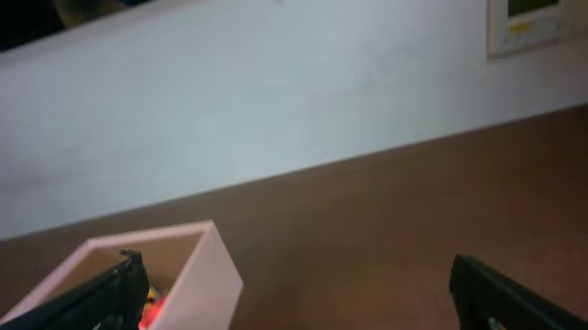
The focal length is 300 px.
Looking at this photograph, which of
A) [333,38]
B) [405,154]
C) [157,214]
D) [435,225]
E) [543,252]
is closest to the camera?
[543,252]

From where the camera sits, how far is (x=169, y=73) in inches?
22.74

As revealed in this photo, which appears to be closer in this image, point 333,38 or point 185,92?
point 333,38

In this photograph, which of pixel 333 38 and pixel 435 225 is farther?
pixel 333 38

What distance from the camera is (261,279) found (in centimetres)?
38.6

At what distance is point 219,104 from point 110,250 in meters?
0.329

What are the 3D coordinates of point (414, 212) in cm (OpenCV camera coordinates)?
(17.5, 6.9, 42.2)

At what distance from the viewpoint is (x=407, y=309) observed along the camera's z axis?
29.5cm

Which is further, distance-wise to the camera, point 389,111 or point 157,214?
point 157,214

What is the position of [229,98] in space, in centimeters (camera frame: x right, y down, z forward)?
(-12.3, -13.0, 59.3)

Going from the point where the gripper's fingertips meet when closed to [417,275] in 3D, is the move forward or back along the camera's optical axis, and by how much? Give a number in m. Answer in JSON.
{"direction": "forward", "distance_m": 0.232}

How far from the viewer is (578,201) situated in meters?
0.358

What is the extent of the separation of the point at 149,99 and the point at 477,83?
640mm

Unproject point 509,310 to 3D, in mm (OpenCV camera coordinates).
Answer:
(51, 34, 69)

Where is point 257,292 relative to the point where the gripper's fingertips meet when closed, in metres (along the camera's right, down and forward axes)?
(-0.041, 0.125, 0.272)

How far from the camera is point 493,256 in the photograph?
32.2 cm

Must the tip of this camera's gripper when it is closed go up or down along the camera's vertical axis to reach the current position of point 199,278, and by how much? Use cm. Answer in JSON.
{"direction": "down", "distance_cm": 8.0}

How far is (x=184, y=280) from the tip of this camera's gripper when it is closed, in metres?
0.218

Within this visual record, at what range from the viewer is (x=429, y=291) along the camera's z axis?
0.306 metres

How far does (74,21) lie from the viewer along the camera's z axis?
1.806 ft

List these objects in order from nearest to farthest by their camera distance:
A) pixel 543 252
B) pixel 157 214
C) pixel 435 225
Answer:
1. pixel 543 252
2. pixel 435 225
3. pixel 157 214

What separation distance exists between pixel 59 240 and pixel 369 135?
2.363 ft

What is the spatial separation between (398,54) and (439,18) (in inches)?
3.40

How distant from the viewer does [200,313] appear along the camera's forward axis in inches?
11.43

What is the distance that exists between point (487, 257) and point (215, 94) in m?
0.513

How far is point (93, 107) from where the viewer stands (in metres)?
0.613

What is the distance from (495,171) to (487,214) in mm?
109
